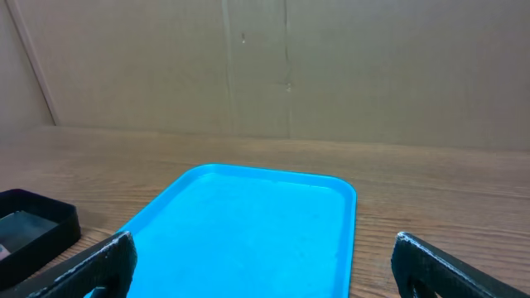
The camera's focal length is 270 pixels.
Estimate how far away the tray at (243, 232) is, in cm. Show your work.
True size: about 30.3 cm
Edges: (128, 230), (354, 230)
Size in the image = 354 - 128 = 226 px
Distance from the camera = focal length * true size / size in the image = 270 * 30.3 / 226 = 36.2 cm
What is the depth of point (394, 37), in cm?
49.1
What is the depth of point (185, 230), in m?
0.374
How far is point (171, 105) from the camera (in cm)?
71.9
